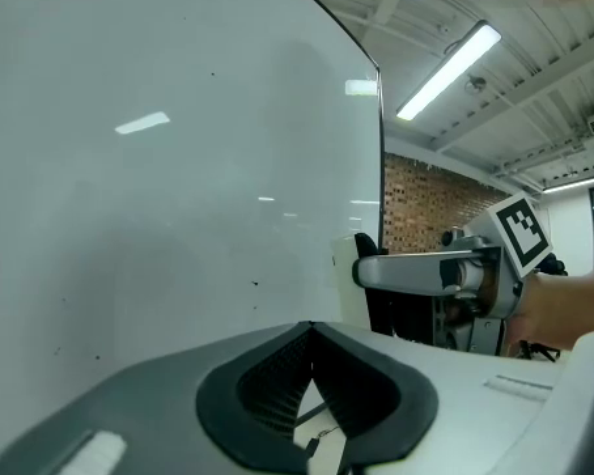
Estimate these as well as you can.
The spot at (353, 289) closer than the spot at (378, 79)? Write 1 for yes and 0 for no.
1
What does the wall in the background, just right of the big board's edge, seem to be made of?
Brick.
In this image, which is closer: the ceiling strip light seen at (449, 71) or the brick wall seen at (429, 204)?
ceiling strip light
How far is the spot at (387, 93) away from the ceiling strip light seen at (449, 71), in centimetres? Round it.
83
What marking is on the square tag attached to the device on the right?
It has a black-and-white pattern of blocky squares inside a dark border, like a fiducial marker.
What's the camera's distance to the spot at (432, 178), in centimetres? Round it.
231
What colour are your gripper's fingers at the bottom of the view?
Your gripper's fingers are black.
